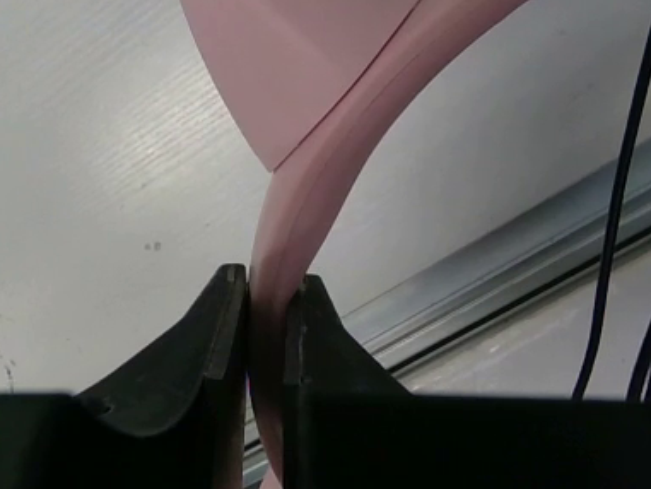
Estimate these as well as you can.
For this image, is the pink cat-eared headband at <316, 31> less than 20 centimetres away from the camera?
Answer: yep
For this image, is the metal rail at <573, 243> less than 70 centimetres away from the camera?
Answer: yep
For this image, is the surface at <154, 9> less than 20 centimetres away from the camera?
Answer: nope
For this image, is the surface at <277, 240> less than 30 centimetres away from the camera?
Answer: yep
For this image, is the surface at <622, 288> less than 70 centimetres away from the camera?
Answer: yep
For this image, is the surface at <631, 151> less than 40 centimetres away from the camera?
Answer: yep
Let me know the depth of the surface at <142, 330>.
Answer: 35.9 centimetres
